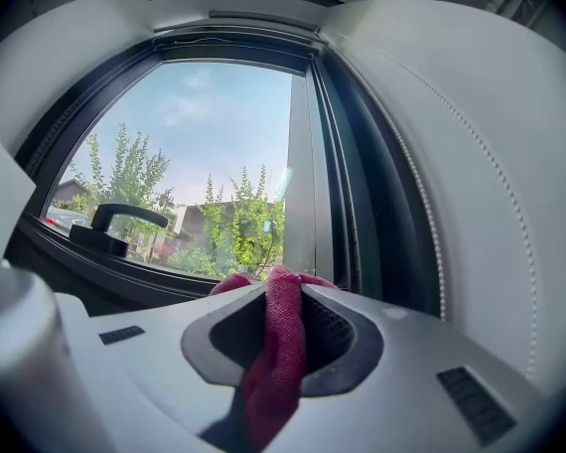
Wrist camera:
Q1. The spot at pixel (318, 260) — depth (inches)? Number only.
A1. 8.3

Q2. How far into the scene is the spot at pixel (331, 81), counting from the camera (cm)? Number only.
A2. 26.7

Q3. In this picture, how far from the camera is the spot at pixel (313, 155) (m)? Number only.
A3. 0.272

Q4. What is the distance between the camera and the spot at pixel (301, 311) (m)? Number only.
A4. 0.089

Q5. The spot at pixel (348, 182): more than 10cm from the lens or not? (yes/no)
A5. yes

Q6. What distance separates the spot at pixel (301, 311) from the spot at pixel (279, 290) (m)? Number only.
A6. 0.019

